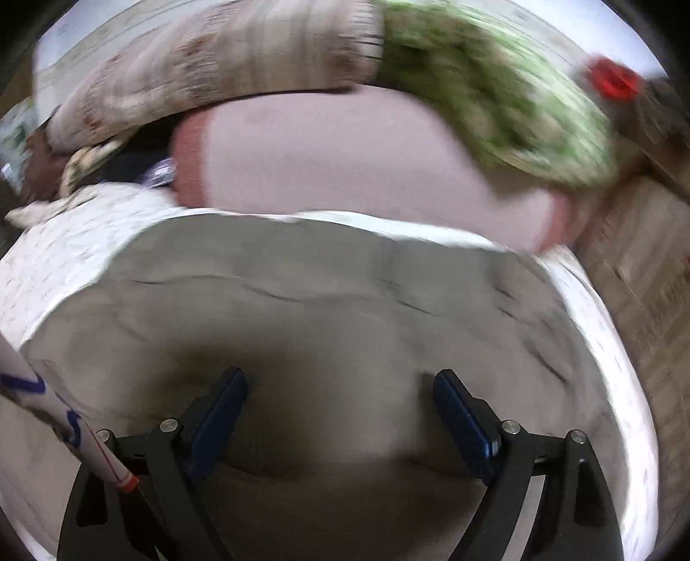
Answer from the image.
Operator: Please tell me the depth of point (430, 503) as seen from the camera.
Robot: 79 millimeters
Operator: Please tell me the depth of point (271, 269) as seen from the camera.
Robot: 159 millimeters
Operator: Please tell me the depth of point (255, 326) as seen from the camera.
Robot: 129 millimeters
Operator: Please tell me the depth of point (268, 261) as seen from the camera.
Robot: 163 millimeters
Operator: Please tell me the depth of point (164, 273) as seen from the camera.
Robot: 149 millimeters
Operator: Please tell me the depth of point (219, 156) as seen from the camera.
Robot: 352 millimeters
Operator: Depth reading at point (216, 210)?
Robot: 384 millimeters
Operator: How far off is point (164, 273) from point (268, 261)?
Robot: 74 millimeters
